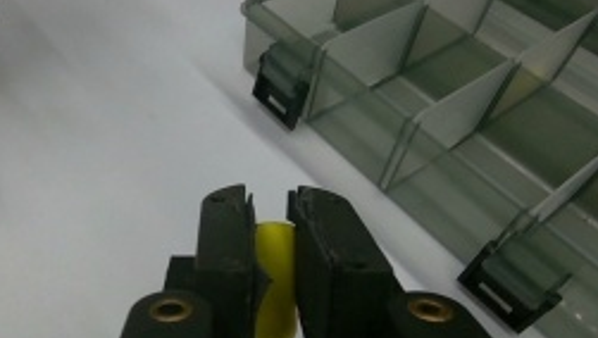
Question: I need to know: is the point at column 389, row 191 nearer the camera than the point at column 451, row 179 is?
Answer: No

Question: Please report the distance between the lens and the point at column 251, row 98.
Answer: 248 millimeters

Question: Can you tell how far the point at column 206, row 5 is from the camera?
Answer: 291 millimeters

Question: Which is farther away in this picture, the point at column 525, row 29 or the point at column 325, row 136?
Answer: The point at column 525, row 29

Question: please estimate depth for the point at column 289, row 279
Answer: 96 millimeters

